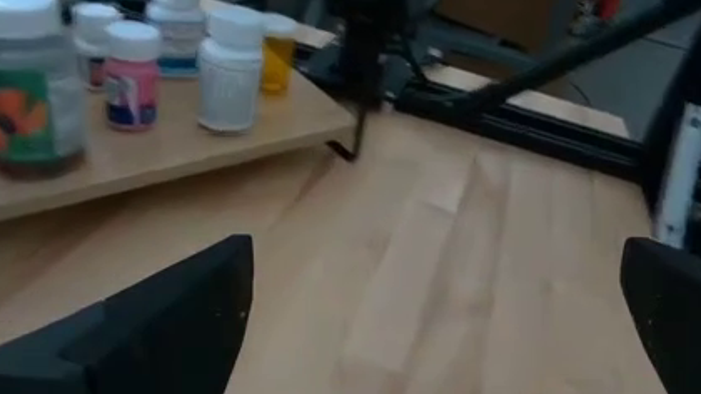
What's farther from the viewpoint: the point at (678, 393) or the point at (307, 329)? The point at (307, 329)
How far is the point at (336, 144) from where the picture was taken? 0.551 m
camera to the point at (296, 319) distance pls 0.377 m
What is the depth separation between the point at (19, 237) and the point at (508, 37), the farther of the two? 1.867 m
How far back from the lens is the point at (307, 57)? 0.702 m
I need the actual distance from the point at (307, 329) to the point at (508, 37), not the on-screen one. 2.170 m
